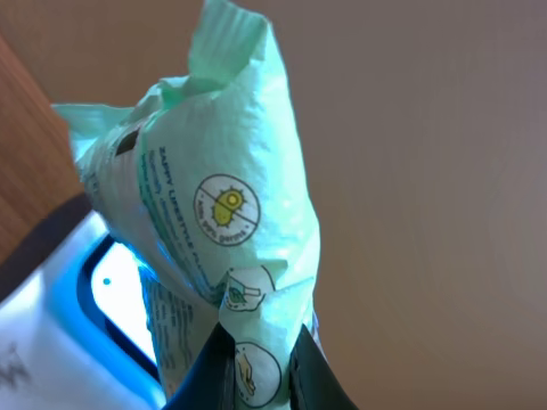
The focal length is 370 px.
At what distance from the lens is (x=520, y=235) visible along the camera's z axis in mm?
336

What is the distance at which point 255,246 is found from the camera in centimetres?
7.8

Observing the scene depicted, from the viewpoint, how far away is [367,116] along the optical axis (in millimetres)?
277

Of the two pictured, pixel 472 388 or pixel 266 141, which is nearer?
pixel 266 141

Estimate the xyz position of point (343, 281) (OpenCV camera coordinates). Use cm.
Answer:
(6.6, 7.3, 35.4)

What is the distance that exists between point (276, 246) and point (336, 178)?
0.750 feet

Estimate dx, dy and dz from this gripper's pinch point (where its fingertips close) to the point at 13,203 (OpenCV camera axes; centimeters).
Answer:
(-14.2, -3.5, 10.5)

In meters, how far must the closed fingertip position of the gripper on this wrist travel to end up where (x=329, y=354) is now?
0.340

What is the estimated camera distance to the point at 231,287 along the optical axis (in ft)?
0.260

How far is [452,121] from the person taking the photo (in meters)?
0.281

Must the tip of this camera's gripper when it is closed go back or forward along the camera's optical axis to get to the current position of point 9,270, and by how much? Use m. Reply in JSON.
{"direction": "forward", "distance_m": 0.084}

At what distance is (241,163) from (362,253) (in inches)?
11.07

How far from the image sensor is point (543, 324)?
0.393m

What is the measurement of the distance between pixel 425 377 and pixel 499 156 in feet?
0.890

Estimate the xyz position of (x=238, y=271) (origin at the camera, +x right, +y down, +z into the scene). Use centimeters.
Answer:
(-0.7, 1.4, 7.9)

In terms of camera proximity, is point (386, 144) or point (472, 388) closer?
point (386, 144)

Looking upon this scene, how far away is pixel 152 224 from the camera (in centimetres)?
8.8

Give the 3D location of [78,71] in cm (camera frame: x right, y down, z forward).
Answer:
(-13.6, -9.3, 25.1)

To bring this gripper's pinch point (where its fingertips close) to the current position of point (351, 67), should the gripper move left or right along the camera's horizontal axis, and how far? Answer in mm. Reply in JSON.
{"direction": "right", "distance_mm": 57}

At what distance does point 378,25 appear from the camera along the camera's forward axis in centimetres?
24.6

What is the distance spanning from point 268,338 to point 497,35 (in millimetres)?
274

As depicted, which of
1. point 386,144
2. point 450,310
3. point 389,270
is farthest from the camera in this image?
point 450,310

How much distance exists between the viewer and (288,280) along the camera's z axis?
3.17 inches

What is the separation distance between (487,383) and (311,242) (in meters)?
0.472

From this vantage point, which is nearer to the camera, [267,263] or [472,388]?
[267,263]

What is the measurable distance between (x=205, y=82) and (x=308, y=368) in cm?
6.6

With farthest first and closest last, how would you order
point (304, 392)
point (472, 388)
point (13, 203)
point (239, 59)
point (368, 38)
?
point (472, 388) → point (368, 38) → point (13, 203) → point (239, 59) → point (304, 392)
